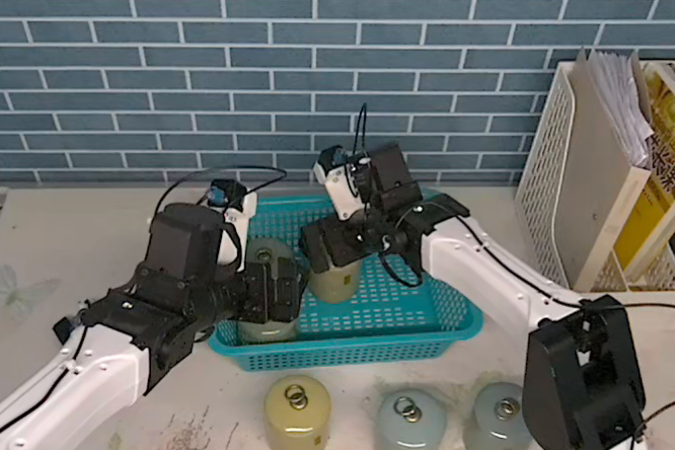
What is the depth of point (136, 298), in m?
0.676
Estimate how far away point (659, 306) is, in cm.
62.1
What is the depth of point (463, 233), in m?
0.765
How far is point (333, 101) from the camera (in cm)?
116.1
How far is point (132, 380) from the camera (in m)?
0.592
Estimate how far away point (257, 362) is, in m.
0.975
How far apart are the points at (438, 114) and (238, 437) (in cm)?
57.7
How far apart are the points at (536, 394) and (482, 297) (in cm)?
10.9
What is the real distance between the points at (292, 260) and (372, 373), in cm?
29.9
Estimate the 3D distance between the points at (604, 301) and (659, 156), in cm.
42.9
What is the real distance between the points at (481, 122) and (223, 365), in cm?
55.8
